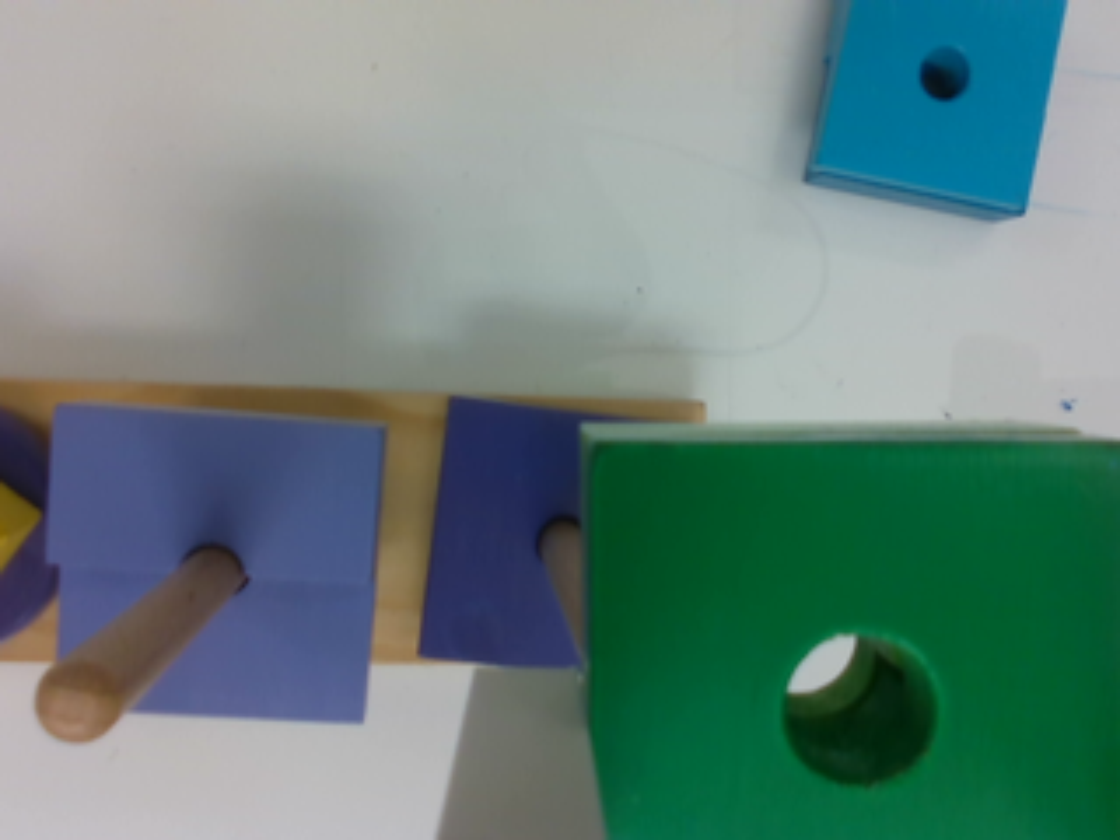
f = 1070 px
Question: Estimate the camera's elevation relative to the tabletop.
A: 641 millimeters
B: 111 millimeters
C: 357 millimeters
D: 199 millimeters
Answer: C

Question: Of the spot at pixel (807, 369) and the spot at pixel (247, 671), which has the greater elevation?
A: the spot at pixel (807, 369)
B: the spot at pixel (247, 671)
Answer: B

